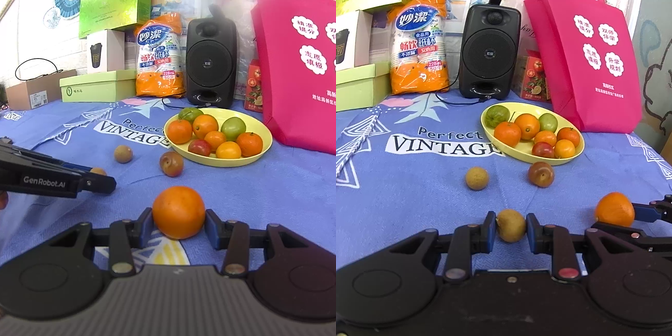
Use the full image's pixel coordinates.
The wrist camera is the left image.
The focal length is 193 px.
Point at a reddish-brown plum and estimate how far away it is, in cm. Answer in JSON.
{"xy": [171, 163], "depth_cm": 22.8}
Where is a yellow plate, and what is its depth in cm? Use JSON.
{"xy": [266, 129], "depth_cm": 30.9}
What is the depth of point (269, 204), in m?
0.188
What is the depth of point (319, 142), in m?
0.270
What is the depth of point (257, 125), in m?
0.331
